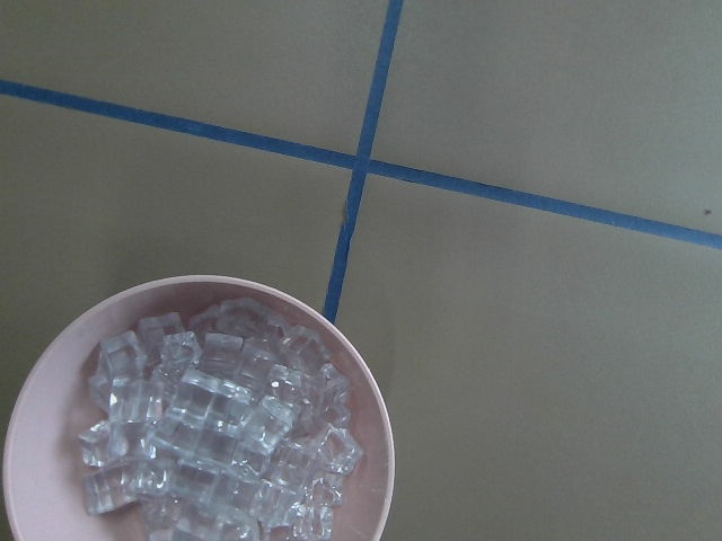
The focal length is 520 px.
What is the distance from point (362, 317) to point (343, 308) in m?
0.015

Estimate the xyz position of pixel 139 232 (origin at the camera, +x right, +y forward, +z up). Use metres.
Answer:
(-0.158, 0.369, 0.025)

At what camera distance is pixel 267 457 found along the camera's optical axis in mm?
312

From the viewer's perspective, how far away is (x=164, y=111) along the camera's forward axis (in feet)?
1.221

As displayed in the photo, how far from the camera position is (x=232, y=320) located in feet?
1.061

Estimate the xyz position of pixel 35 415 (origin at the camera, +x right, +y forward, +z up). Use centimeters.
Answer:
(-17.6, 28.0, -7.9)

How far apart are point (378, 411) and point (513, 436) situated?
0.148 meters

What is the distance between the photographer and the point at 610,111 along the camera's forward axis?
0.392 m

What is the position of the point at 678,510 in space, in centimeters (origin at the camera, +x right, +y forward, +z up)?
(23.6, 38.8, -18.1)

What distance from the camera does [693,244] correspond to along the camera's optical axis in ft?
1.290

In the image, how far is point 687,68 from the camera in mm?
396

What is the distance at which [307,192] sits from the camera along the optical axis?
377 millimetres

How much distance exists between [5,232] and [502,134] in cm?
36.2

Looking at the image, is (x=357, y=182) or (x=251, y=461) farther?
(x=357, y=182)

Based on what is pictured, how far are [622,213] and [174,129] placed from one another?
334mm

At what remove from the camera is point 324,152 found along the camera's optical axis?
0.378 m

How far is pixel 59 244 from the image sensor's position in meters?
0.365

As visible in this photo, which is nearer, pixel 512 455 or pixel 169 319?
pixel 169 319

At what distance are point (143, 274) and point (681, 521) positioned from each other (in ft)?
1.426

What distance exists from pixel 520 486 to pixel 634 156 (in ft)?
0.853
